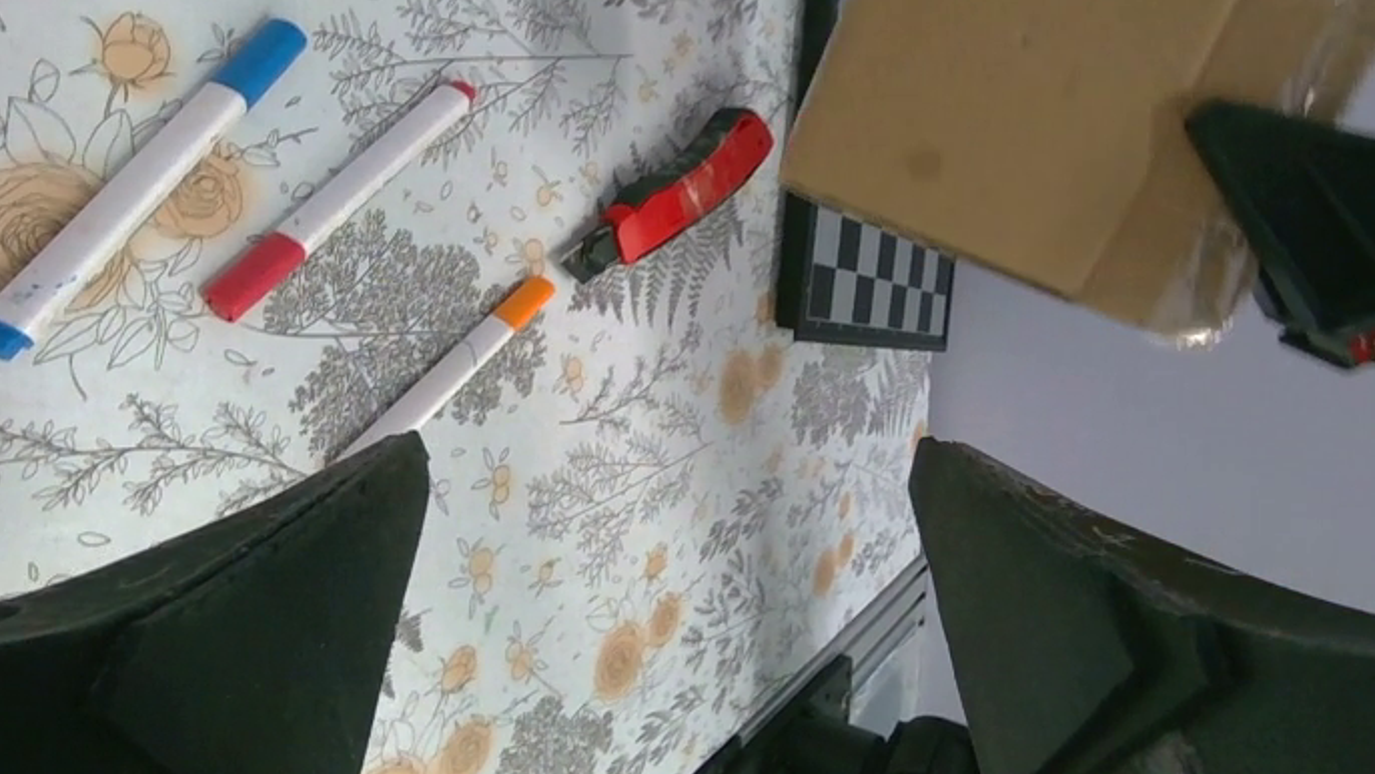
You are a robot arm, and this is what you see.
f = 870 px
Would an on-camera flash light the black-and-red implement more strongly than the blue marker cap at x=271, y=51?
no
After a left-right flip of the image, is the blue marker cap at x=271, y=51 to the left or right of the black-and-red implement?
right
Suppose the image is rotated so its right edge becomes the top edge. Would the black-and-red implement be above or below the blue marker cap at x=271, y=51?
above
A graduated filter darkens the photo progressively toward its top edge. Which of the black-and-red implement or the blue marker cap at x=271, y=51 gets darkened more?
the blue marker cap
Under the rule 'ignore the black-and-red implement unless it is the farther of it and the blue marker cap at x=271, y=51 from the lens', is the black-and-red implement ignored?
no
